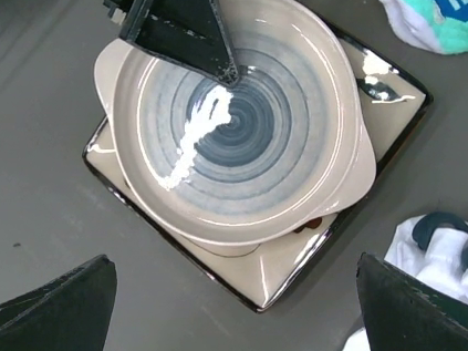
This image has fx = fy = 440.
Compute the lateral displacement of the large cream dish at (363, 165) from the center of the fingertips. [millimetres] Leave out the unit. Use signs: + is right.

85

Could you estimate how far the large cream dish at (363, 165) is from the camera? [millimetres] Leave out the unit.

302

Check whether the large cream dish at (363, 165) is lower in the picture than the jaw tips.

no

